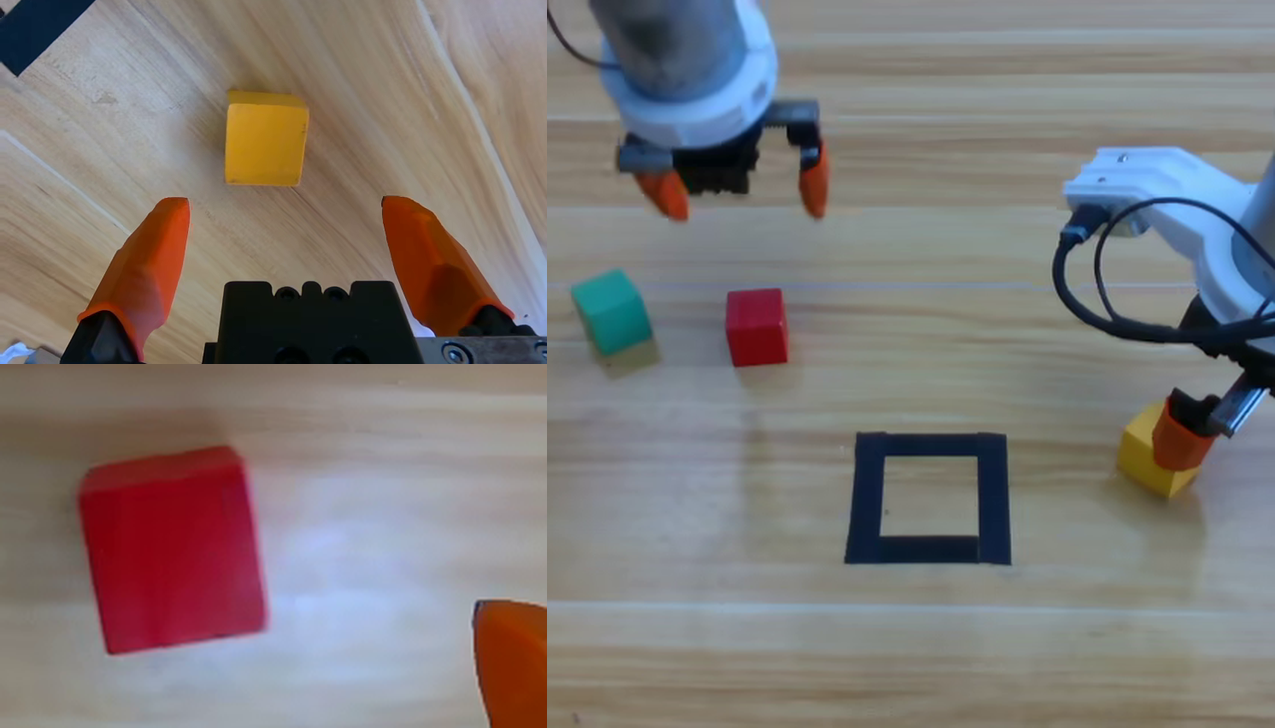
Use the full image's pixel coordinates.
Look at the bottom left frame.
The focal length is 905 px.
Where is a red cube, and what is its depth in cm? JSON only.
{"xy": [168, 550], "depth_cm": 21.1}
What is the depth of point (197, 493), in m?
0.208
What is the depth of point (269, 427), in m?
0.242
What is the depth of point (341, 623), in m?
0.258
